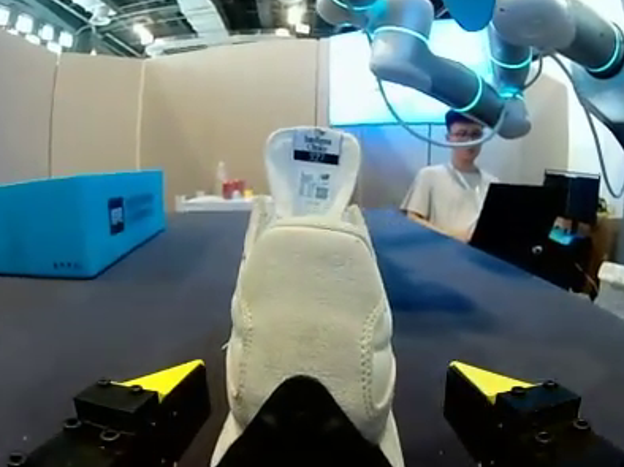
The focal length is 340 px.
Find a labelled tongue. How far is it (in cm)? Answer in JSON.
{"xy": [312, 162], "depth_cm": 25.1}
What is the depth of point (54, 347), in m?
0.205
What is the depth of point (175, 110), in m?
2.290
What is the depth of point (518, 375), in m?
0.208
